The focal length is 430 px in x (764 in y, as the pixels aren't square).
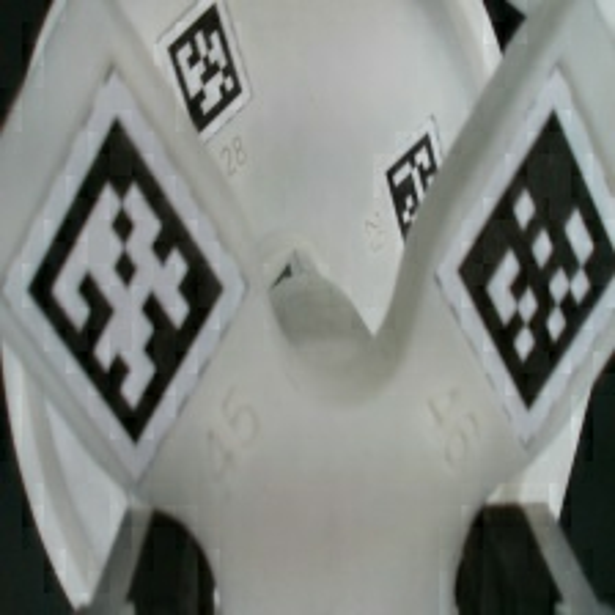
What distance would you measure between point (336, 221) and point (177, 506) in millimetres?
116

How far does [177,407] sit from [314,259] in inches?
4.16

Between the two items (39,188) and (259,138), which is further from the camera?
(259,138)

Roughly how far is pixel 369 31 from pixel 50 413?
14.8cm

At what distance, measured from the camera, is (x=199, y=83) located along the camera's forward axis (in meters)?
0.160

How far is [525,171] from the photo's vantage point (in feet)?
0.197

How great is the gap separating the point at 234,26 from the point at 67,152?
0.114m

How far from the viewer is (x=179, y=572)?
0.068m

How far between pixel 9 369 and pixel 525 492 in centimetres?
20.2

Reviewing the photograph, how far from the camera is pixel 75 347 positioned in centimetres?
6.1

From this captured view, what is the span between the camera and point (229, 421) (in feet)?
0.218

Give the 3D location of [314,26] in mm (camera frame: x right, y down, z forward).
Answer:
(1, -59, 164)

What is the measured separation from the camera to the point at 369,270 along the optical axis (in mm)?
179

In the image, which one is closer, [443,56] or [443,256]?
[443,256]

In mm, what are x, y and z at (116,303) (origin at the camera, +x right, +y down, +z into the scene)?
(-27, 0, 60)

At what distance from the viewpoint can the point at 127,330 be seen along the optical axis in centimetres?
6.1

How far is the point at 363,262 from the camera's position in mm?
178

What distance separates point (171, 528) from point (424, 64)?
0.461ft

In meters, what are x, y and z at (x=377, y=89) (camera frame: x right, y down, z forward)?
(0.026, -0.047, 0.170)

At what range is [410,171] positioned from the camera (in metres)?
0.176

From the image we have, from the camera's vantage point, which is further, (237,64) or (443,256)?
(237,64)
